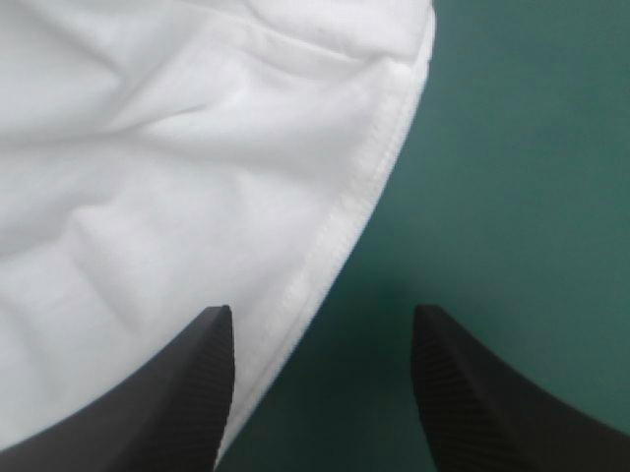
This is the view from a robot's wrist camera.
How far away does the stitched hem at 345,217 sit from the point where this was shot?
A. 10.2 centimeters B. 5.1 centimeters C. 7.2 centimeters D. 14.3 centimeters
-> D. 14.3 centimeters
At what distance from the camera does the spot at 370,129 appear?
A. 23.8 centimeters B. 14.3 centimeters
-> B. 14.3 centimeters
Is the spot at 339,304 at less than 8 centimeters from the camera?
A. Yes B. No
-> B. No
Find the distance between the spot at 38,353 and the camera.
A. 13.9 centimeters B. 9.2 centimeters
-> A. 13.9 centimeters
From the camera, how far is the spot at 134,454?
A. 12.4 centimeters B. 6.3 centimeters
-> B. 6.3 centimeters
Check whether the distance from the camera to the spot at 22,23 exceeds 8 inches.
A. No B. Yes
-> A. No
